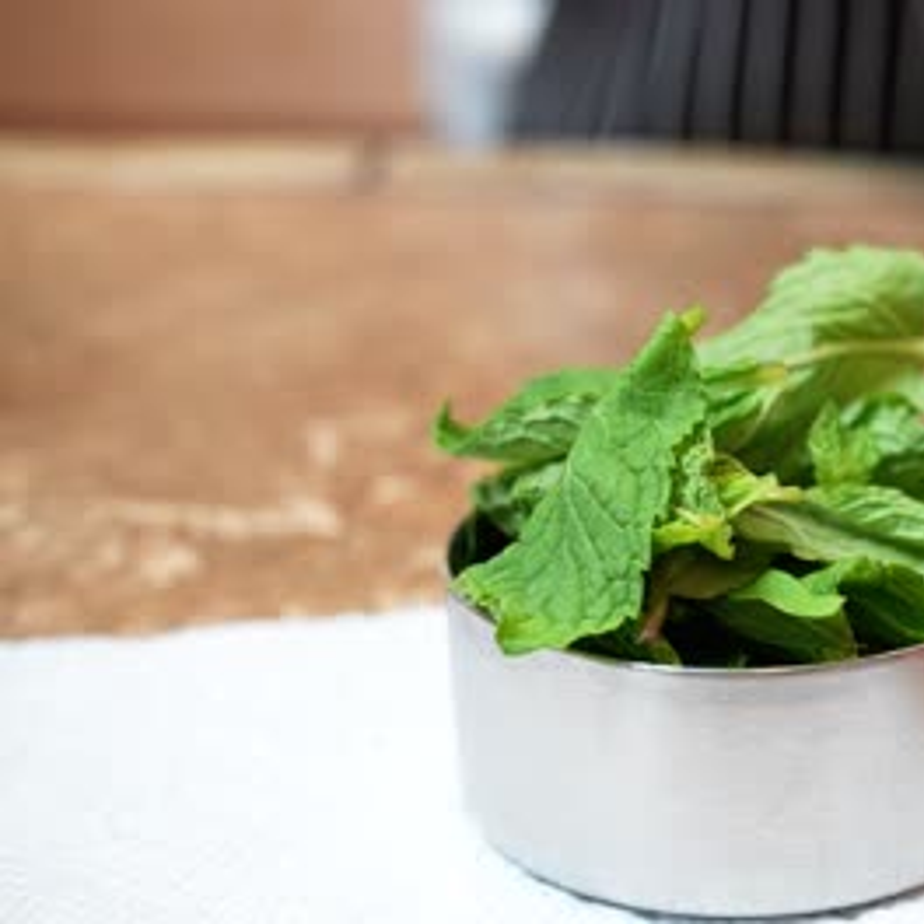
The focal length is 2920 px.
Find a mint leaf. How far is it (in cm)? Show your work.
Location: (596, 509)
Edge pixels: (516, 652), (698, 316)
Size in the image = √((698 − 516)² + (652 − 316)²) = 382 px
Actual size ≈ 4.9 cm
Distance = focal length × actual size / size in the image = 2920 × 4.9 / 382 = 37.5 cm
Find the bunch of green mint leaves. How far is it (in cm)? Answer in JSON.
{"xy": [743, 484], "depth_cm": 38.4}
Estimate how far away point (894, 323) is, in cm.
42.8
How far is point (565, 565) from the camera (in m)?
0.375
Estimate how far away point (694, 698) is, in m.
0.375
